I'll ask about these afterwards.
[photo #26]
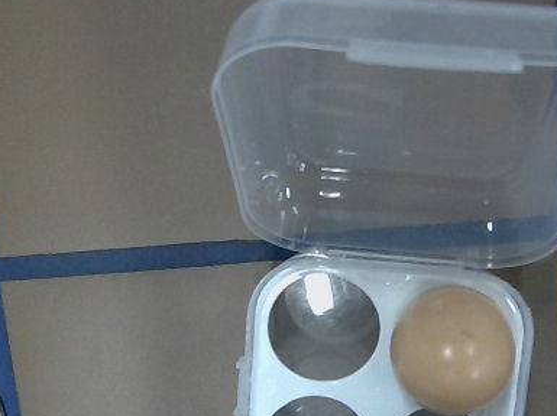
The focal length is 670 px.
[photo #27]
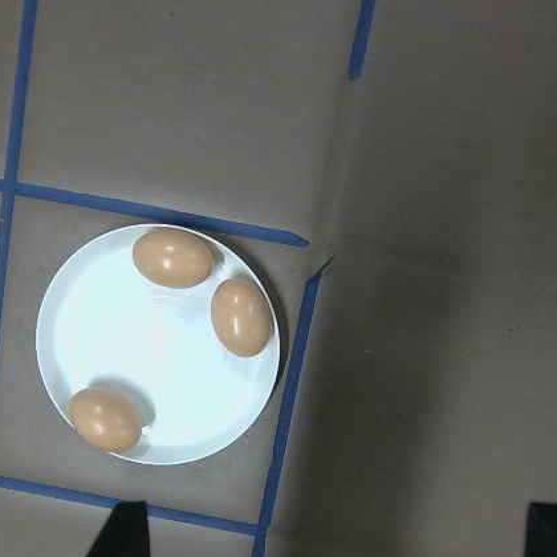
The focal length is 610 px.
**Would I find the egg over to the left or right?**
Left.

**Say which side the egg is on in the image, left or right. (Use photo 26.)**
Right.

